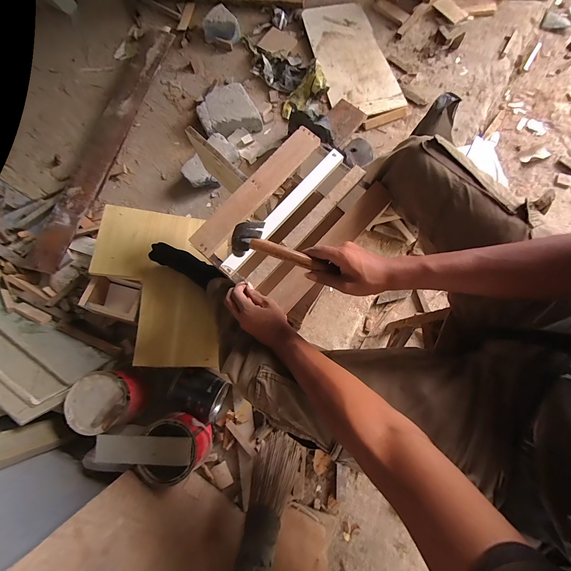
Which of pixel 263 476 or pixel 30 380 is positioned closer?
pixel 263 476

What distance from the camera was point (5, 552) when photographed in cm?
48.6

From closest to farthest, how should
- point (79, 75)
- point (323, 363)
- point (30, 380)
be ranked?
point (323, 363)
point (30, 380)
point (79, 75)

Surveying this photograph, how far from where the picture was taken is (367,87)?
1.075 metres

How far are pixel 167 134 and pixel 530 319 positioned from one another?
123.4 cm

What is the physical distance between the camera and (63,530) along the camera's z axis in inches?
19.78

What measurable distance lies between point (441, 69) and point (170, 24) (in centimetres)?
112.6

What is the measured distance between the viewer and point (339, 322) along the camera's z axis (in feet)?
3.006

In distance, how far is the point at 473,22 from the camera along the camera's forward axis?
1103 millimetres

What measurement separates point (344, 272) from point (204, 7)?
4.702ft

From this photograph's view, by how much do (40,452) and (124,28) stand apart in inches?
63.39

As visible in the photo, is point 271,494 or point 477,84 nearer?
point 271,494

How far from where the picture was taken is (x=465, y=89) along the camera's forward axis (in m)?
1.047

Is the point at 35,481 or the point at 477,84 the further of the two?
the point at 477,84

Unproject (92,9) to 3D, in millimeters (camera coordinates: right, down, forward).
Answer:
(-850, -1214, 1235)

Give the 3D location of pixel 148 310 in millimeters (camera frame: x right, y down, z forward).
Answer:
(-383, 69, 787)

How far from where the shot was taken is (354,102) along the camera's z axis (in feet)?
3.516

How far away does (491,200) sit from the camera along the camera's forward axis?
16.43 inches

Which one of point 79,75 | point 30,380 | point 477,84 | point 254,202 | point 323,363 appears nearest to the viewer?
point 323,363

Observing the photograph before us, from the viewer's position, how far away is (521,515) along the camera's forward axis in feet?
1.027

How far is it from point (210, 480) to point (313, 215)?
789mm

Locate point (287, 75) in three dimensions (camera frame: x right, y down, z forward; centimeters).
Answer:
(0.7, -81.5, 109.3)

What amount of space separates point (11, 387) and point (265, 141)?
107.0cm
